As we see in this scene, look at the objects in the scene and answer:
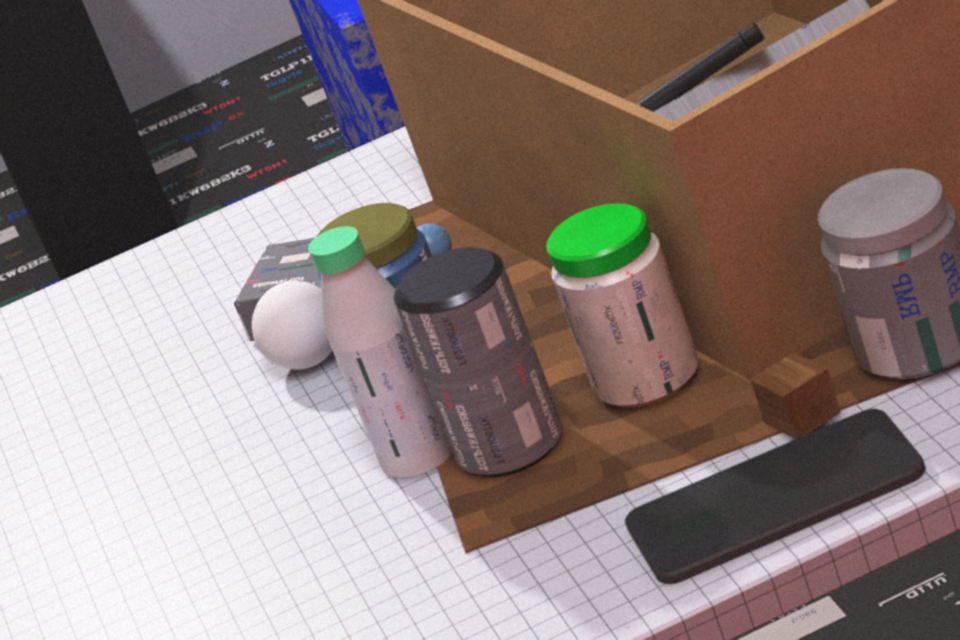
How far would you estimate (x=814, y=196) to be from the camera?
1716 millimetres

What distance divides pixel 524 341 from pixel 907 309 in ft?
0.72

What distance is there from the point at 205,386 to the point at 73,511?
13.6 cm

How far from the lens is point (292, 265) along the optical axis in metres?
1.98

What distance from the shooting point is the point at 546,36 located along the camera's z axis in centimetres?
206.1

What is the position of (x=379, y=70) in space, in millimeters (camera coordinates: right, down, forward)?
(-125, -310, 3716)

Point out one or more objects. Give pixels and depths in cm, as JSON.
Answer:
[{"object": "ball", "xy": [291, 326], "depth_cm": 189.2}, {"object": "can", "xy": [478, 361], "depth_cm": 169.2}]

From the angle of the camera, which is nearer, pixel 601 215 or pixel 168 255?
pixel 601 215

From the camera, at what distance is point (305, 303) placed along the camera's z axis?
1.90 meters

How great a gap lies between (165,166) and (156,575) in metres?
2.76

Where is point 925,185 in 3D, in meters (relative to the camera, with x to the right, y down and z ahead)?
(0.247, -0.075, 1.659)

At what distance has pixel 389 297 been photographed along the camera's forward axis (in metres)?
1.73

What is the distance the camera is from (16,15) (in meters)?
4.07

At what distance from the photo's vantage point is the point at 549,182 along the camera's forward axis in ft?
6.09

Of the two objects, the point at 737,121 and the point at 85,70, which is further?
the point at 85,70

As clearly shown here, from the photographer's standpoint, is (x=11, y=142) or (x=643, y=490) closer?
(x=643, y=490)

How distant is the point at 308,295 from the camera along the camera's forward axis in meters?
1.90

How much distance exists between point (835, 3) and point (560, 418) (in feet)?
1.51
